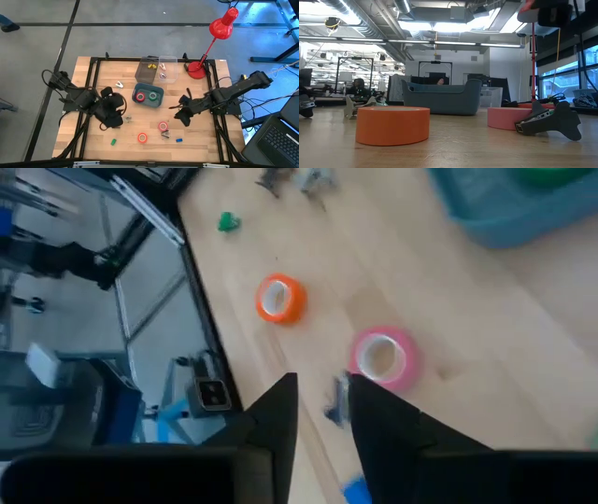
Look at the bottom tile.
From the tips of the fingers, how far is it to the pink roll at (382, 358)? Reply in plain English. The separation between the fingertips and the pink roll at (382, 358) measures 211 millimeters.
